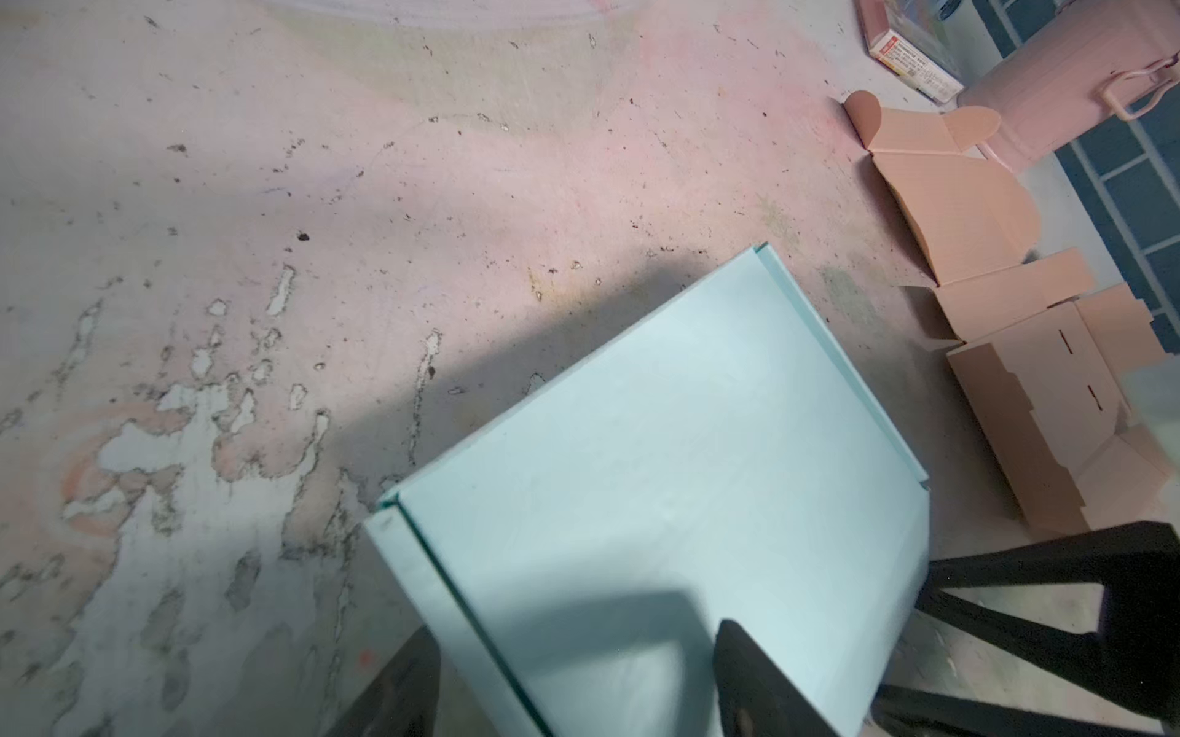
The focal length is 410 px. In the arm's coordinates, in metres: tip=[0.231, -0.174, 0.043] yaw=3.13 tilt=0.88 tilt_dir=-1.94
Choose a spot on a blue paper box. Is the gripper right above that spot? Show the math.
Blue paper box: at (671, 446)
Going straight down, the gripper lands at: (570, 642)
Gap right in the image ~ 0.027 m
Gap up in the image ~ 0.043 m
Image right, in the arm's axes = (cos(yaw), sin(yaw)) = (cos(3.13), sin(3.13)) = (-1.000, 0.012)
Image up, in the arm's axes = (-sin(yaw), cos(yaw)) = (-0.012, -1.000)
Move = gap right * image right + gap up * image up = 0.027 * (-1.000, 0.012) + 0.043 * (-0.012, -1.000) = (-0.028, -0.043) m
Goal = tip + move = (0.231, -0.174) + (-0.028, -0.043) = (0.203, -0.217) m
Length of the move = sqrt((-0.028)**2 + (-0.043)**2) = 0.051 m
Lined up (within 0.02 m)? 0.051 >= 0.02, so no
